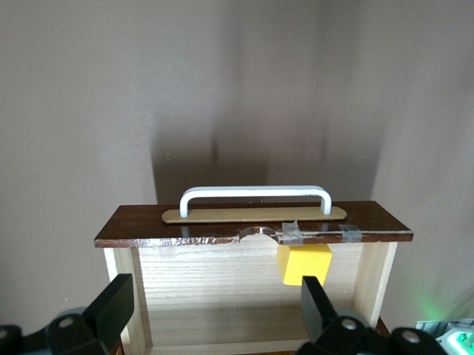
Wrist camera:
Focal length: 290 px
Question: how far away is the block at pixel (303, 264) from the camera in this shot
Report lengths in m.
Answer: about 0.325m

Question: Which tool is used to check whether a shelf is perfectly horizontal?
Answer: A spirit level

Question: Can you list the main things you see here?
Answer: I can see a wooden box-like piece with a handle, a yellow block, some tape, black gripper fingers and a plain wall.

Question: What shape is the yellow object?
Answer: Like a cube or block

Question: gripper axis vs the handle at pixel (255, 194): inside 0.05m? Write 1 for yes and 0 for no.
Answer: 1

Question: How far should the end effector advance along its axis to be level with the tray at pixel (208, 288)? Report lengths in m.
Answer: about 0.213m

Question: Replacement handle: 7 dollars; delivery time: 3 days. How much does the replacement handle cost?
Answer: The replacement handle costs 7 dollars.

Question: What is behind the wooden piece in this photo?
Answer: There is a plain grayish wall with some shadows on it.

